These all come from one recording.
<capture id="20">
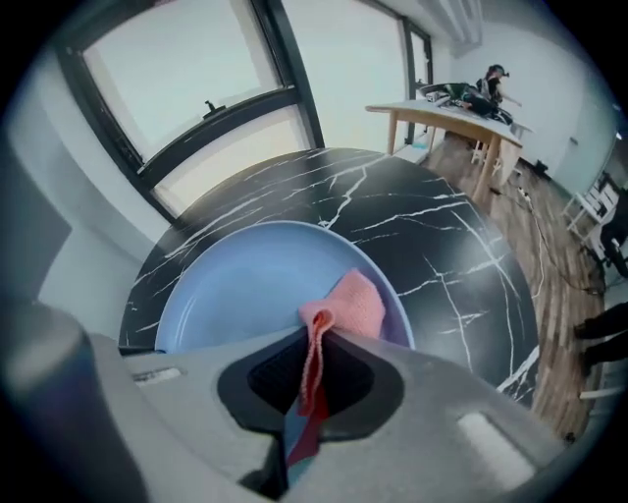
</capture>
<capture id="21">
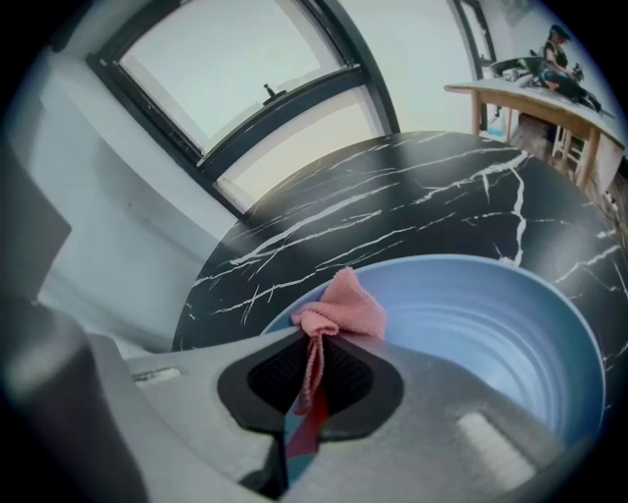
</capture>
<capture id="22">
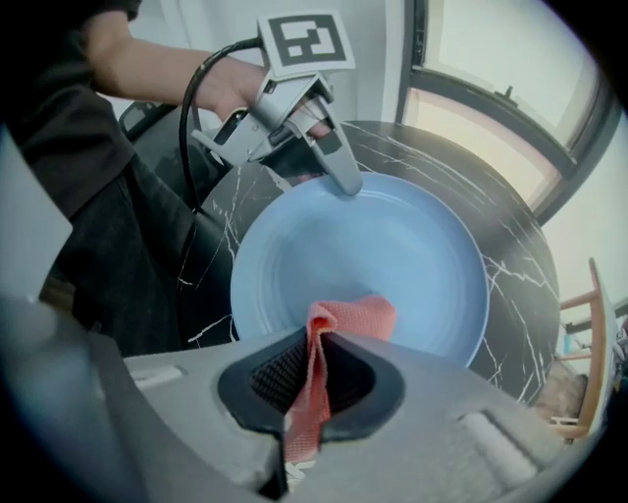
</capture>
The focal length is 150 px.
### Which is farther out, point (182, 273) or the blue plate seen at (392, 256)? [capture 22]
Point (182, 273)

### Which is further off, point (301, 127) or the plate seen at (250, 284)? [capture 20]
Point (301, 127)

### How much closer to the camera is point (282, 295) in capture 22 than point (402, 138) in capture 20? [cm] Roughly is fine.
138 cm

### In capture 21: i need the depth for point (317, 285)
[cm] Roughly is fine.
Approx. 14 cm

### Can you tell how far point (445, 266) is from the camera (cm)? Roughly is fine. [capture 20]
Approx. 11 cm

